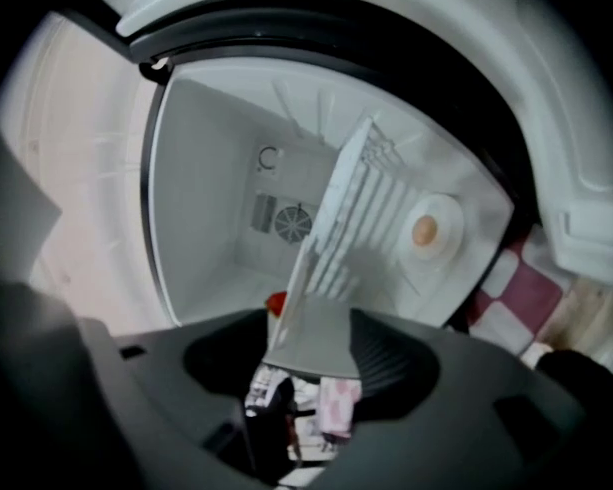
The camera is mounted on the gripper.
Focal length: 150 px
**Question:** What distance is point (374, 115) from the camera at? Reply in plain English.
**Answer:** Relative to the camera, point (374, 115) sits at a depth of 97 millimetres.

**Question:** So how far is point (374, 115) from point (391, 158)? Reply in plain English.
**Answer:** The estimated distance from point (391, 158) to point (374, 115) is 103 millimetres.

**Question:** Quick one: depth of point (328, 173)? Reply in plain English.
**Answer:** The picture puts point (328, 173) at a depth of 282 millimetres.

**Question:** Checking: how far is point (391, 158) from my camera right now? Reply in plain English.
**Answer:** Looking through the camera, point (391, 158) is about 178 millimetres away.

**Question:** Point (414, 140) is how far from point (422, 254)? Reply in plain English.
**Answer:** The 3D distance between point (422, 254) and point (414, 140) comes to 199 millimetres.

